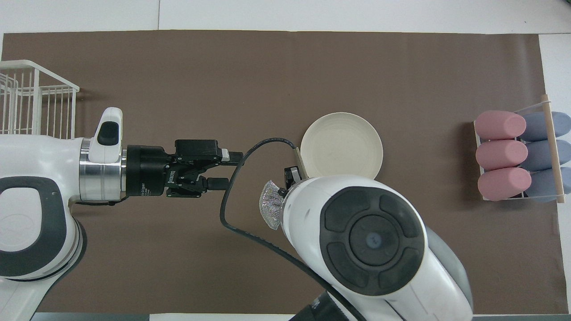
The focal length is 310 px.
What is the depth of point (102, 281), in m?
0.814
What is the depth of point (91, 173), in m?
0.390
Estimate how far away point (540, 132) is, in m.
0.741
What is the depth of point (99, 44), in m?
0.895
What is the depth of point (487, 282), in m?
0.816
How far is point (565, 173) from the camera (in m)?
0.690
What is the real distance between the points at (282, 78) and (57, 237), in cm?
67.8
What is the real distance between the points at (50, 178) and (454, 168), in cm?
89.6
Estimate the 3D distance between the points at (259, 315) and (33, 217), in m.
0.628
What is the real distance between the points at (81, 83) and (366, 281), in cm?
98.8
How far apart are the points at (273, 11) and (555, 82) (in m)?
0.845
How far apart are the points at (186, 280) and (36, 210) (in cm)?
54.7
